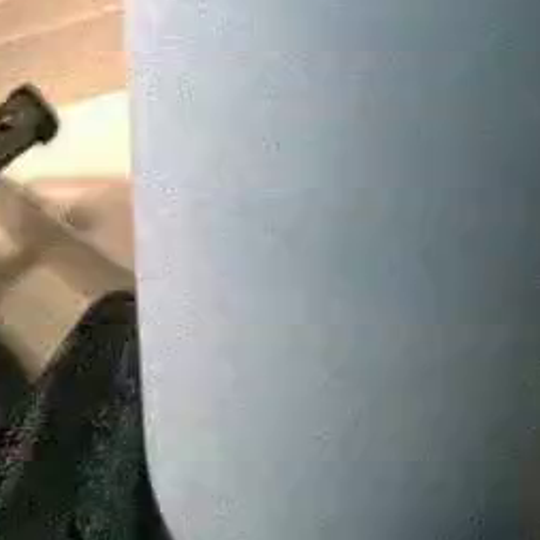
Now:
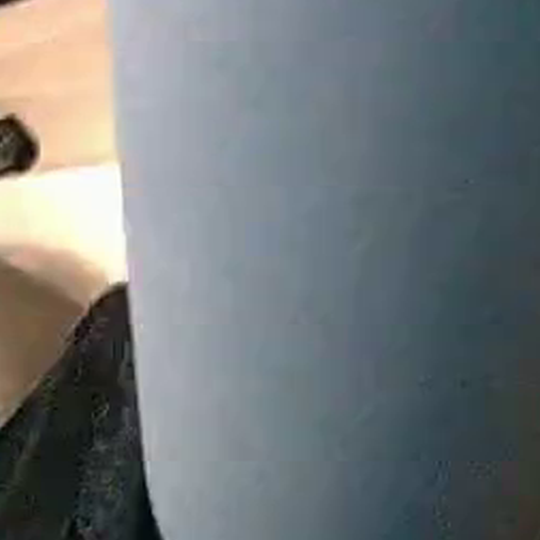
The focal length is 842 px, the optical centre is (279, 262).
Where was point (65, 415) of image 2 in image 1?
on the gripper
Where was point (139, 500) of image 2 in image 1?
on the gripper
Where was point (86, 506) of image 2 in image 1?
on the gripper
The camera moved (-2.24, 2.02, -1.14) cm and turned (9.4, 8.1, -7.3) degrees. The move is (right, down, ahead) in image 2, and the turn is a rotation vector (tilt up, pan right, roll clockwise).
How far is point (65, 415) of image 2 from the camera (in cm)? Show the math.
In image 1: it moves with the camera, so can't triangulate
Depth by eye ≈ 7.5 cm
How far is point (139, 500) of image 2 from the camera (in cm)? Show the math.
In image 1: it moves with the camera, so can't triangulate
Depth by eye ≈ 7.2 cm
